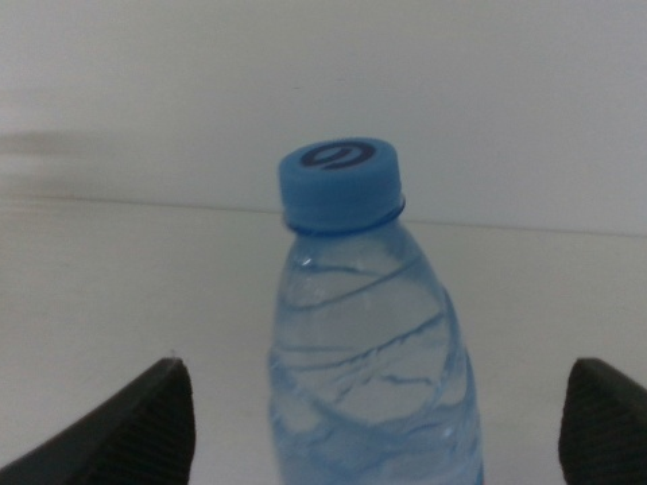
the depth at pixel (x=224, y=23)?
A. 47 centimetres
B. 5 centimetres
C. 22 centimetres
D. 10 centimetres
A
please estimate depth for pixel (x=560, y=403)
A. 15 centimetres
B. 29 centimetres
C. 7 centimetres
D. 58 centimetres
B
Pixel (x=275, y=445) is how far from the camera?
A. 17 centimetres
B. 29 centimetres
B
Camera-to-pixel (x=274, y=280) range?
A. 27 centimetres
B. 44 centimetres
C. 119 centimetres
D. 72 centimetres
B
